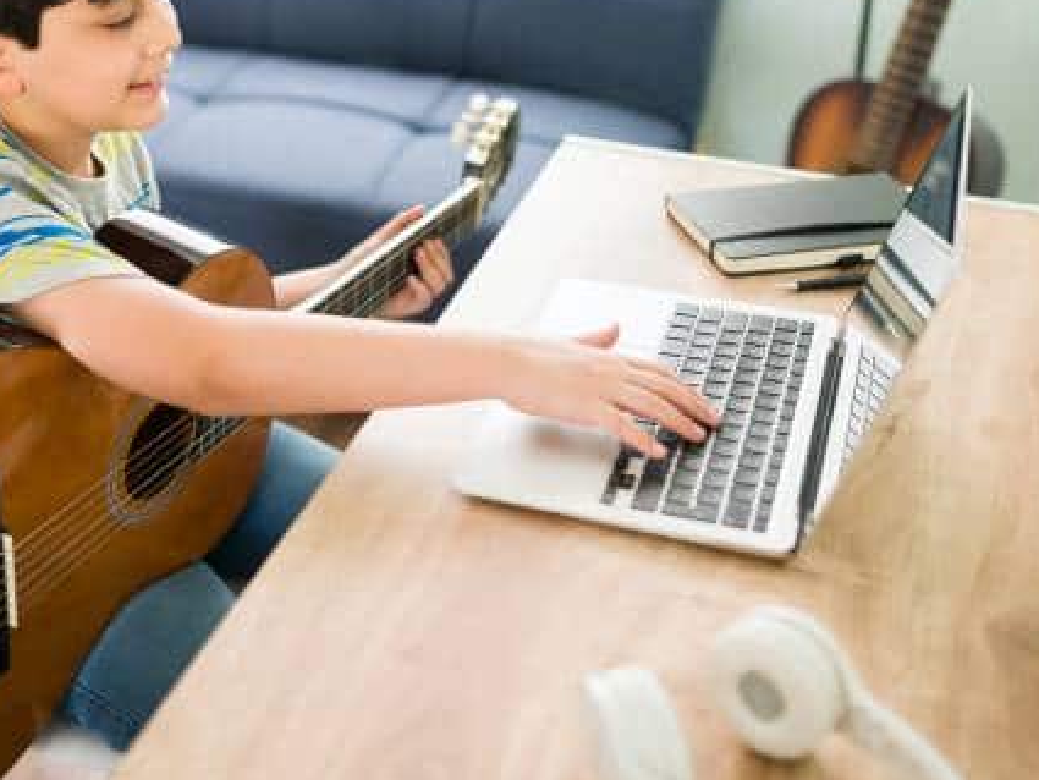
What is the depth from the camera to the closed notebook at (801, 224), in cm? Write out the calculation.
Opposite edges: (670, 221), (909, 188)
Actual span parallel to the image plane ≈ 22.4 cm
Span in the image = √((909 - 670)² + (221 - 188)²) = 241 px
Focal length ≈ 1700 px
Distance from the camera = focal length × actual span / span in the image = 1700 × 22.4 / 241 = 158.0 cm
